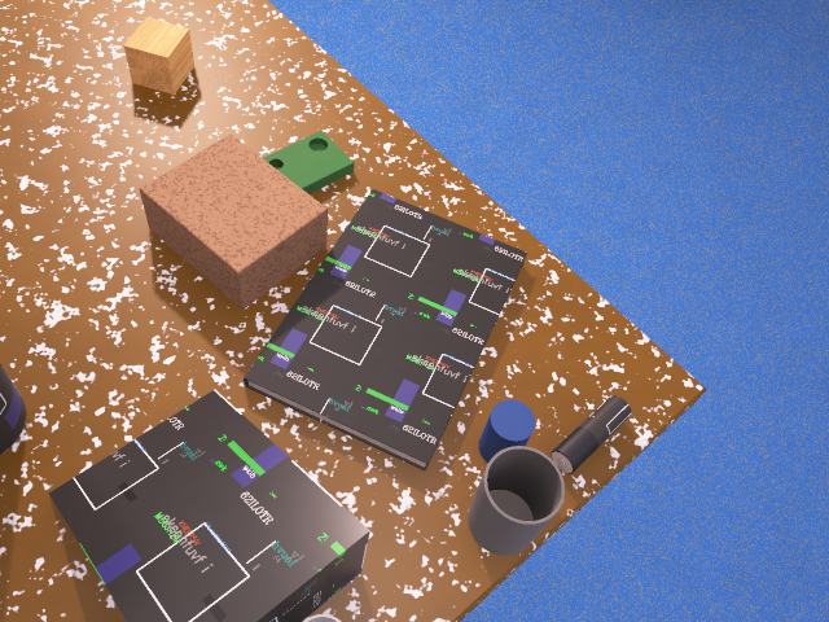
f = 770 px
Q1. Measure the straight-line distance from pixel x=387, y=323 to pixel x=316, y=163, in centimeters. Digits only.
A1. 18.0

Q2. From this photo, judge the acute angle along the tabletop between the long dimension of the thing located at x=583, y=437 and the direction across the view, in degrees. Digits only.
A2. 44

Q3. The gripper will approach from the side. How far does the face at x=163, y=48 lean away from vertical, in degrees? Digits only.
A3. 89

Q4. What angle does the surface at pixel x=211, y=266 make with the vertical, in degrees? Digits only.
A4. 0

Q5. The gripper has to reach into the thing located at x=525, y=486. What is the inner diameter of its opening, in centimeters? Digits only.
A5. 4.7

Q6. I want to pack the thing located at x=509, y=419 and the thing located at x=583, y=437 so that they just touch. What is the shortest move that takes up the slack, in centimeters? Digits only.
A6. 2.0

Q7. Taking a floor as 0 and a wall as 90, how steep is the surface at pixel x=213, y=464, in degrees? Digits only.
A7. 26

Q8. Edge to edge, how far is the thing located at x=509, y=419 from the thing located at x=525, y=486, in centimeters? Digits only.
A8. 1.4

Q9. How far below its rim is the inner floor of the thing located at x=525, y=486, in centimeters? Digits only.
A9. 6.6

